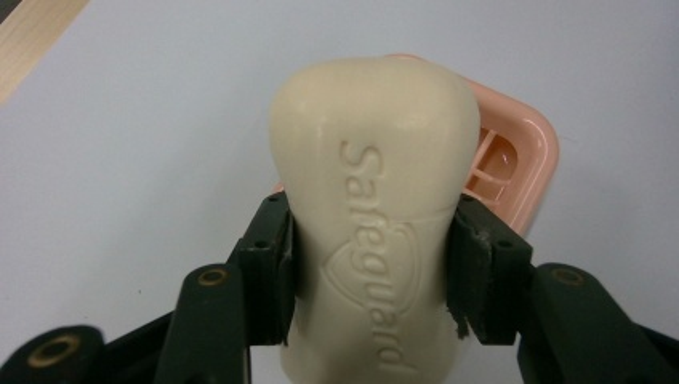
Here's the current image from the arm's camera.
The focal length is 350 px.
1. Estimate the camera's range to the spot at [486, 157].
Around 14.8 centimetres.
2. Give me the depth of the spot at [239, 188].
Around 17.9 centimetres.
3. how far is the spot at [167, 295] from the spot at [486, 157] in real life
Around 16.0 centimetres.
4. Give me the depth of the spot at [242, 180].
Around 18.0 centimetres.
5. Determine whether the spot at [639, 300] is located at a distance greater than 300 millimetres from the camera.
No.
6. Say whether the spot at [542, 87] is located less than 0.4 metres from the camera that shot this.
Yes.
